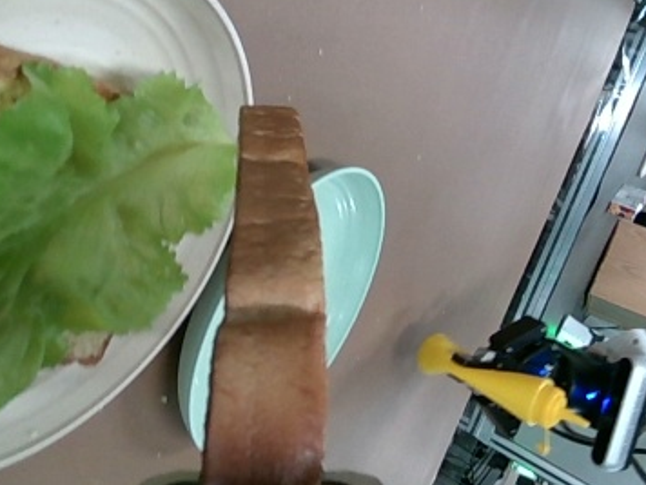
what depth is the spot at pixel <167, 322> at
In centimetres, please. 34.4cm
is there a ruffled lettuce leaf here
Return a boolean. True
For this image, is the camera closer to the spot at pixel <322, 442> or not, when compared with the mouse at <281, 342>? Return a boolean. Not in this picture
